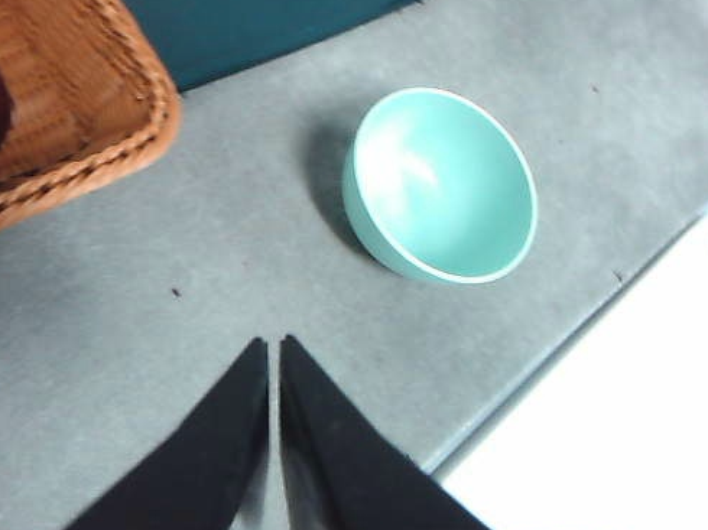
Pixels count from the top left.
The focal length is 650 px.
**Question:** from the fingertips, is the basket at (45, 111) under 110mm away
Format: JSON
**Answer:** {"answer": false}

